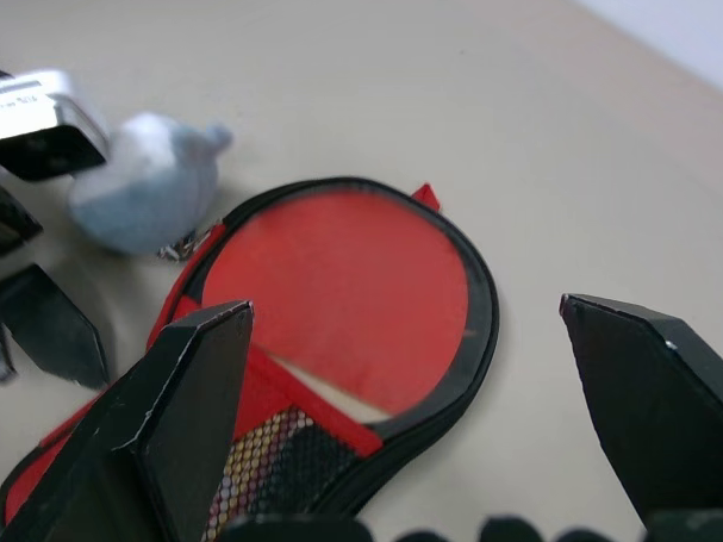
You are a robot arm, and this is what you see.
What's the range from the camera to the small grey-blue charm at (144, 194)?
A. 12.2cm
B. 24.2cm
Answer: B
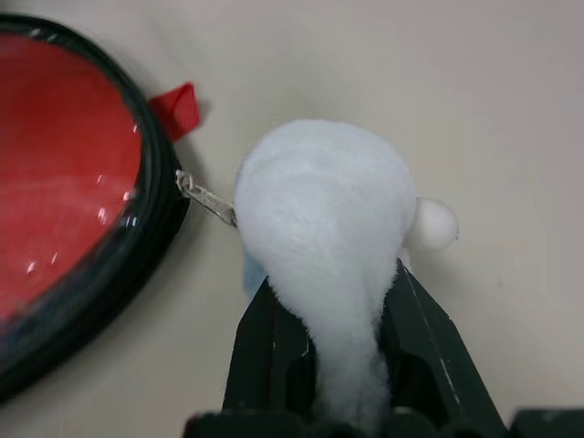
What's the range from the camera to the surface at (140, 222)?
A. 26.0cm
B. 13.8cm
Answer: B
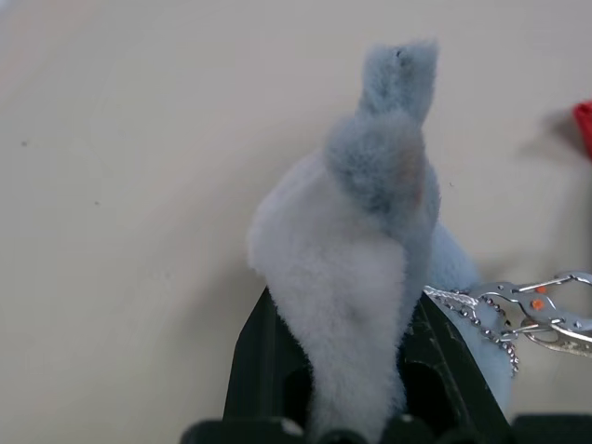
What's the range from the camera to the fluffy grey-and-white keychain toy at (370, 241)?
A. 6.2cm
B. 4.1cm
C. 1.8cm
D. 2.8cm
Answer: A
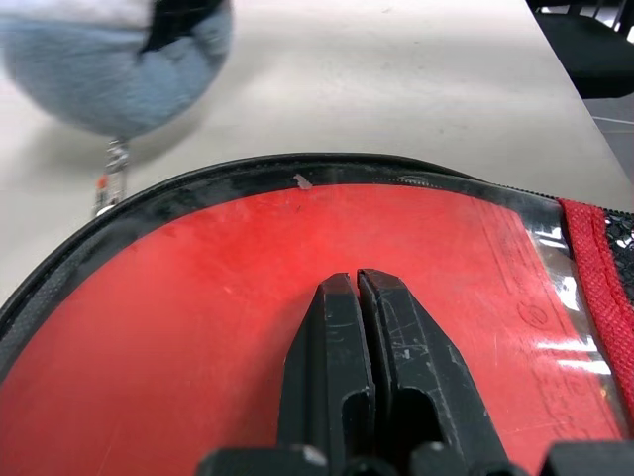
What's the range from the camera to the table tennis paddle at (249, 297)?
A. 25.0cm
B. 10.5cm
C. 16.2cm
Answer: B
